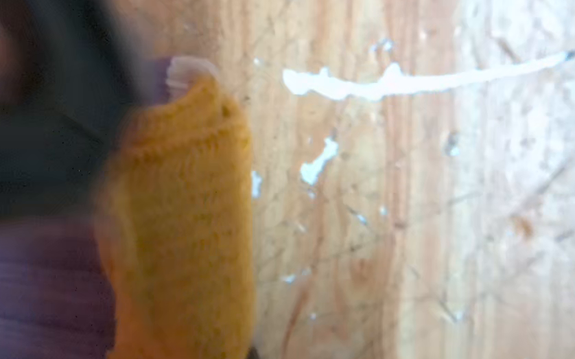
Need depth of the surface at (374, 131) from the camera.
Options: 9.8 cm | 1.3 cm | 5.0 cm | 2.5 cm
9.8 cm
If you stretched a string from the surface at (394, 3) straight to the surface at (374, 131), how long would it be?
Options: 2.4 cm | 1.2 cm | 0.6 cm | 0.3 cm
2.4 cm
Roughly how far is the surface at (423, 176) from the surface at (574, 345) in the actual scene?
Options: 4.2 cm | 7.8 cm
4.2 cm
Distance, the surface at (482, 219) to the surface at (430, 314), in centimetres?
2.2 cm
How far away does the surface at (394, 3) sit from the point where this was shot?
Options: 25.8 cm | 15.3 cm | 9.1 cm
9.1 cm
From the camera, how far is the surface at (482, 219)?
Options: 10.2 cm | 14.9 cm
10.2 cm
